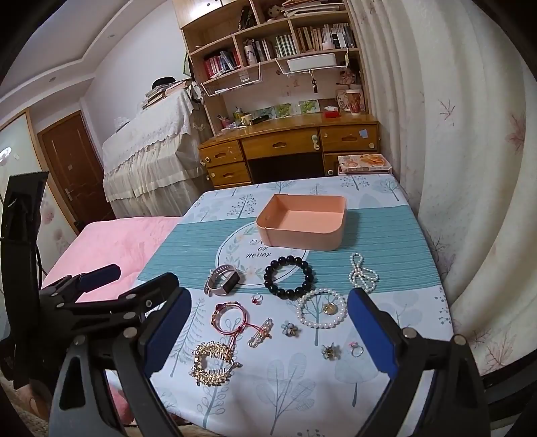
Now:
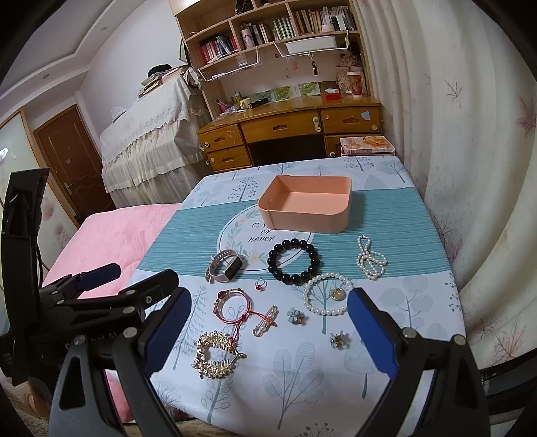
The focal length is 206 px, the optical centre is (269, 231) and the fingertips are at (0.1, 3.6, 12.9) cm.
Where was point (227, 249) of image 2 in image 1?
[225, 264]
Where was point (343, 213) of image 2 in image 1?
[337, 231]
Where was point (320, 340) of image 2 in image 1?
[312, 351]
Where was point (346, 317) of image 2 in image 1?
[338, 330]
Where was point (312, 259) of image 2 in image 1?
[306, 275]
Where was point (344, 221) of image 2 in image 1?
[338, 239]
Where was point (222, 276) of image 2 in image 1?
[220, 289]
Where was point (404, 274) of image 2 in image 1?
[395, 289]
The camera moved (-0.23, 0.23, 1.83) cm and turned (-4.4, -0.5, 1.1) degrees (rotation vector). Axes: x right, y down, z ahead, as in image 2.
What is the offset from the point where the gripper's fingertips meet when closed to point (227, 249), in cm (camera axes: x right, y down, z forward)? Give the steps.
Match in image 1: (225, 264)
Lens distortion: small
Without the rotation = (225, 264) rotated by (4.4, 0.5, -1.1) degrees = (228, 249)
Shift in x = 228 - 227 = 1 px, too small to triangulate
Depth by eye ≈ 38.3 cm
Right of the camera = (x - centre x) · depth / focal length = (227 - 269) · 38.3 / 206 = -7.8 cm
Down from the camera = (y - centre y) · depth / focal length = (249 - 231) · 38.3 / 206 = 3.3 cm
Offset = (right, down, depth) - fingertips = (-7.8, 3.3, 38.3) - (0.1, 3.6, 12.9) = (-7.9, -0.3, 25.4) cm
Would closing now pinch that exact spot? no
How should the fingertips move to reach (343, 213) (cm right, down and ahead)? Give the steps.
Match in image 1: (337, 231)
Lens distortion: small
Without the rotation = (337, 231) rotated by (4.4, 0.5, -1.1) degrees = (339, 214)
Shift in x = 339 - 343 = -4 px, too small to triangulate
Depth by eye ≈ 33.3 cm
Right of the camera ≈ 12.6 cm
Down from the camera ≈ -3.1 cm
Offset = (right, down, depth) - fingertips = (12.6, -3.1, 33.3) - (0.1, 3.6, 12.9) = (12.5, -6.7, 20.4) cm
Would closing now pinch that exact spot? no
